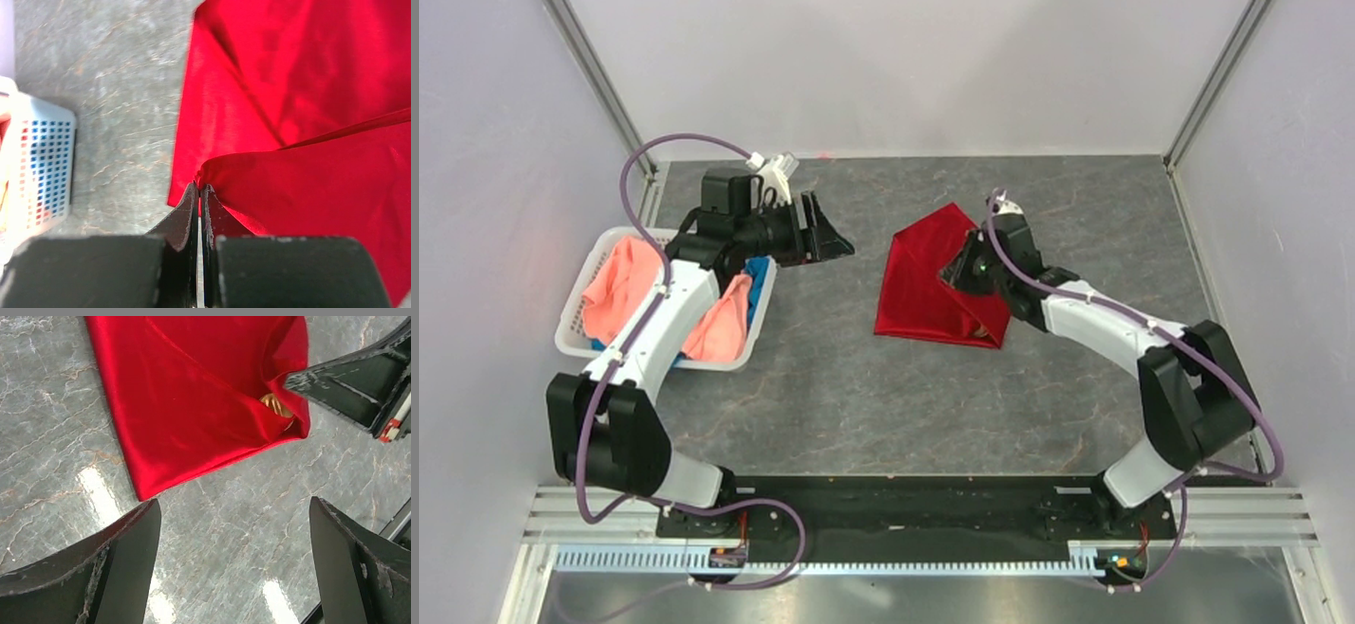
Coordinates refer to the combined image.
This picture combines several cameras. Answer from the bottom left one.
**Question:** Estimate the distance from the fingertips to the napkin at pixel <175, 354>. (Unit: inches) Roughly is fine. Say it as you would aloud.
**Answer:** Eleven inches.

